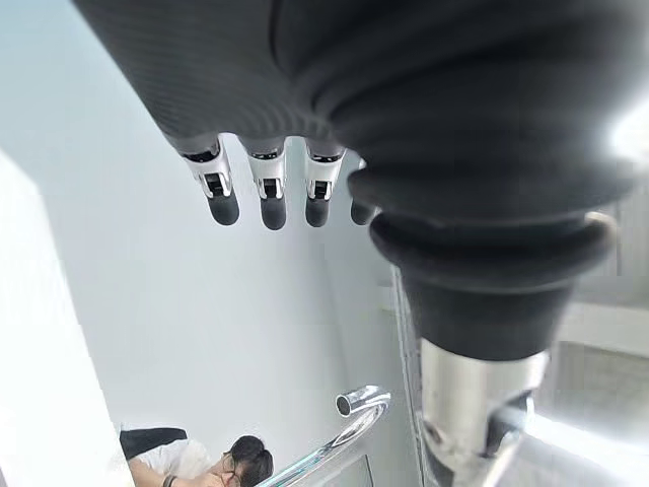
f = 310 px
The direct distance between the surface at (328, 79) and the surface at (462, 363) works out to 71 millimetres.
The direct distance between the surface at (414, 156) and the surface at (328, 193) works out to 120 millimetres.
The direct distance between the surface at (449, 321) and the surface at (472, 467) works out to 50 millimetres.
